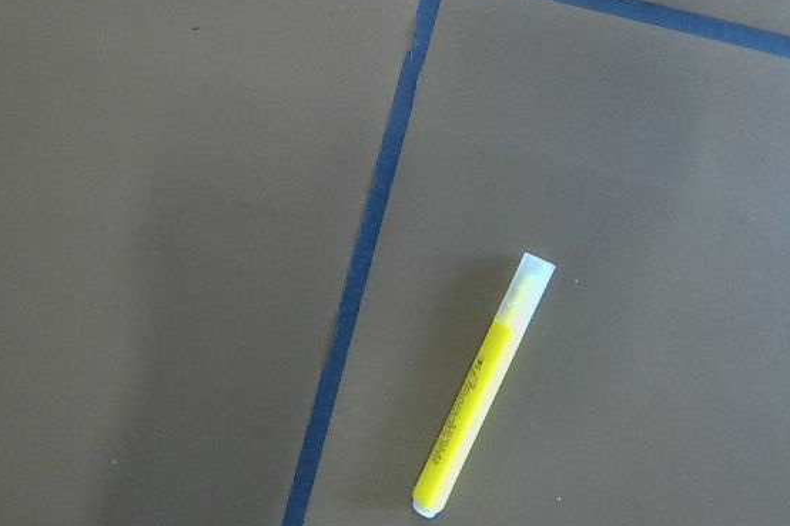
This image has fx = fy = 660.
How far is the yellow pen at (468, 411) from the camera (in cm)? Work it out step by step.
Physical span ≈ 13.4 cm
Endpoints: (421, 513), (540, 259)
Span in pixels = √((540 - 421)² + (513 - 259)²) = 280 px
Distance from the camera = focal length × physical span / span in pixels = 660 × 13.4 / 280 = 31.6 cm
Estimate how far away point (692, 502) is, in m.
0.316
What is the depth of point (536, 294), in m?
0.312
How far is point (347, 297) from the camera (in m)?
0.324
